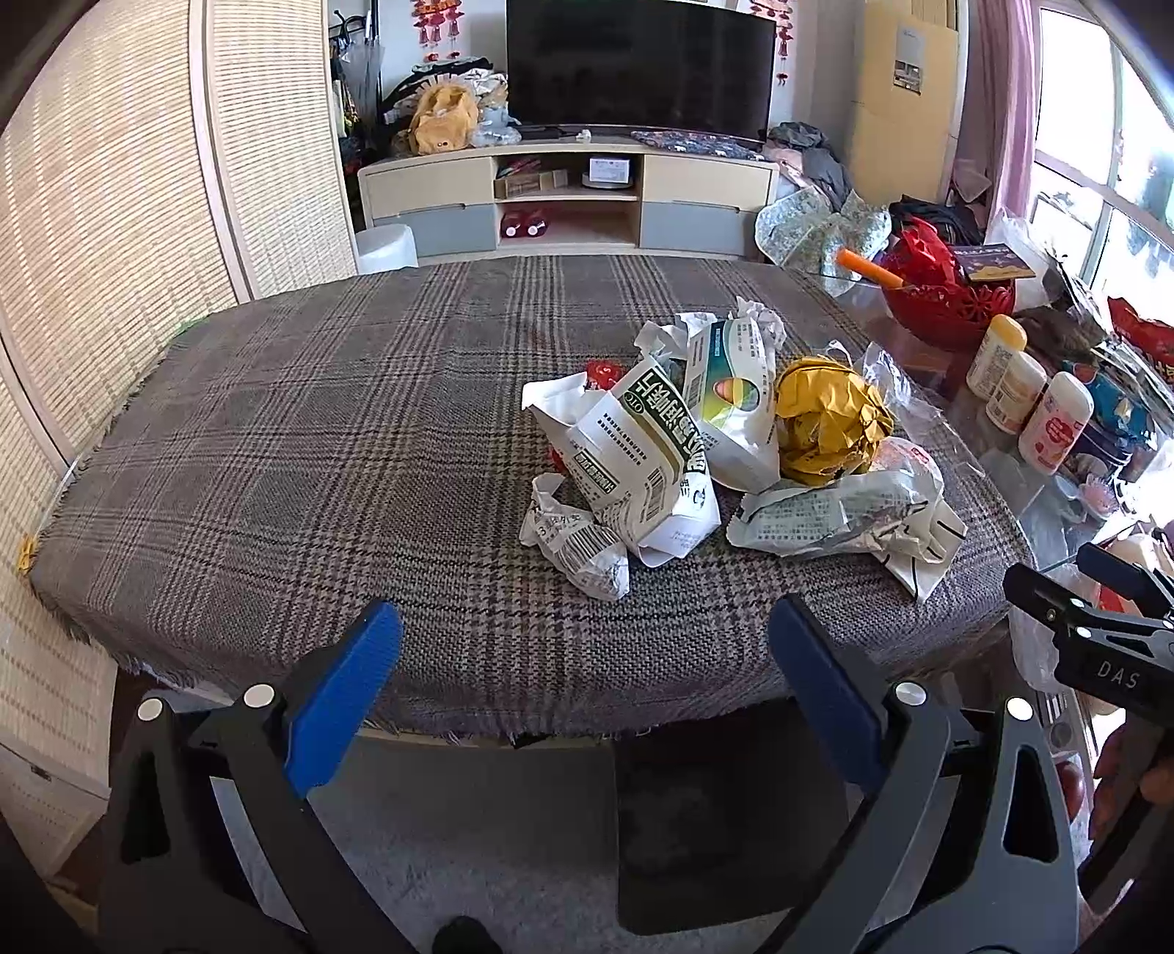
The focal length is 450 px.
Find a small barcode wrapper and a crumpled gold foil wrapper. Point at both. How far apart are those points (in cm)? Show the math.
Small barcode wrapper: pixel (580, 544), depth ~ 22.0 cm
Crumpled gold foil wrapper: pixel (830, 419), depth ~ 22.4 cm
Difference across the image ~ 15.2 cm
Depth difference = 22.4 - 22.0 = 0.4 cm
Straight-line distance = sqrt(difference across the image**2 + depth difference**2) = sqrt(15.2**2 + 0.4**2) = 15.2 cm
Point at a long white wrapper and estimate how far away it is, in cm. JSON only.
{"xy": [844, 514], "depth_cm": 21.2}
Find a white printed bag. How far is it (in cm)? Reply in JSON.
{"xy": [646, 456], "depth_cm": 22.9}
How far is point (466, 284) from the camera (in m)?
0.496
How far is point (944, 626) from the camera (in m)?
0.224
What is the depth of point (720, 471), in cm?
25.6
